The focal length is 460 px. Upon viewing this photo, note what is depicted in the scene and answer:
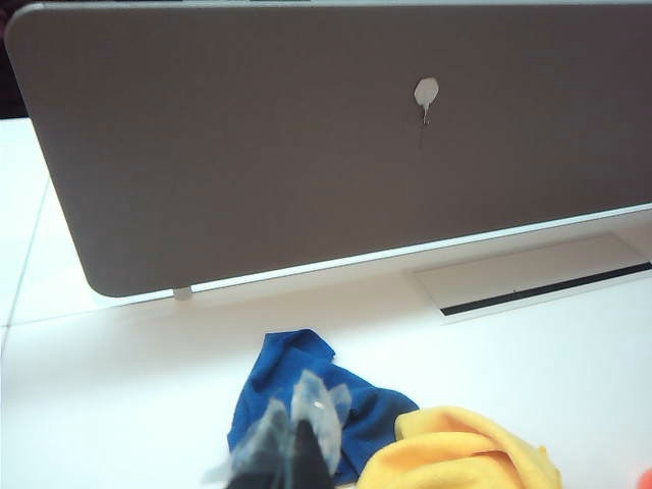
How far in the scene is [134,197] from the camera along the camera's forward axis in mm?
498

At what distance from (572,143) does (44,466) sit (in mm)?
744

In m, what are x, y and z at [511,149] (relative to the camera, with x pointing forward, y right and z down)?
(0.640, 0.244, -0.133)

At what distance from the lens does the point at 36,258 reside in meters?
0.661

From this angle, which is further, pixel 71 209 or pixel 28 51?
pixel 71 209

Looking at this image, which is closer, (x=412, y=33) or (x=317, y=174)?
(x=412, y=33)

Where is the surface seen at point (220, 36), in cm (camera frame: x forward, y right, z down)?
(43.4, -10.6, -19.6)

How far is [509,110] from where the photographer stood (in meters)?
0.599

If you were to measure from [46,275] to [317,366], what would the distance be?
40.6 cm

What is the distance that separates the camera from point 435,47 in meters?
0.514

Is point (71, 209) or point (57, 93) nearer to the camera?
point (57, 93)

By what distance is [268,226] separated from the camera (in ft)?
1.898

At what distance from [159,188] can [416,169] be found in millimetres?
316

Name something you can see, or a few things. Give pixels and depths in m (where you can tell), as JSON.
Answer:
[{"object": "rag", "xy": [458, 452], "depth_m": 0.361}, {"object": "small blue cloth", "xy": [296, 378]}]

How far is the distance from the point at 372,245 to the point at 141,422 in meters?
0.361

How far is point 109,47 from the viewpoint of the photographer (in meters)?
0.409

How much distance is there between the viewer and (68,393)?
484mm

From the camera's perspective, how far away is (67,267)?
0.647 m
